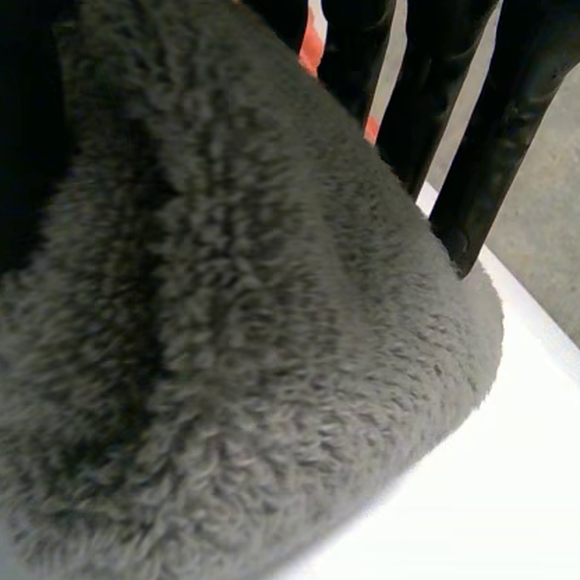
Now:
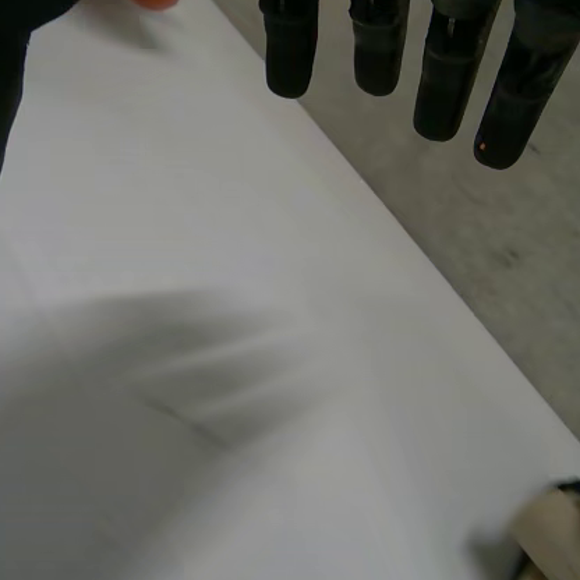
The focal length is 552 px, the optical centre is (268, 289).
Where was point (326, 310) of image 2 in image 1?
out of view
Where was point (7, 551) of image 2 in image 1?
out of view
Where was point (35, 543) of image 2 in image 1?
out of view
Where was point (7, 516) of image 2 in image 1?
out of view
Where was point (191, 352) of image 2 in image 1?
out of view
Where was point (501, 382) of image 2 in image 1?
out of view
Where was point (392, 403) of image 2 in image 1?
out of view
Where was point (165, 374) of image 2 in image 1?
out of view
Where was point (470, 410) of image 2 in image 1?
out of view
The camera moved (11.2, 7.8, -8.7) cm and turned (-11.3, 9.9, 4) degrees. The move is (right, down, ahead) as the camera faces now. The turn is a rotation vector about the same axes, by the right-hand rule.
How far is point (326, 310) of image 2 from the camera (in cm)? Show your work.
Match in image 1: out of view, so can't triangulate
Depth ~ 37.3 cm
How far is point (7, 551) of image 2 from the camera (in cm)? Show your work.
Match in image 1: out of view, so can't triangulate
Depth ~ 14.7 cm
